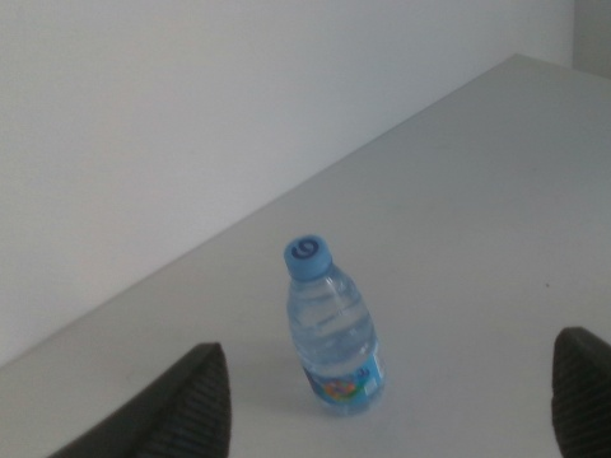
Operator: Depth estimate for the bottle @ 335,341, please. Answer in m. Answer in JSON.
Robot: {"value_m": 0.407}
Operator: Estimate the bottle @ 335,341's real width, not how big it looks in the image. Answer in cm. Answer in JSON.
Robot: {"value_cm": 5.8}
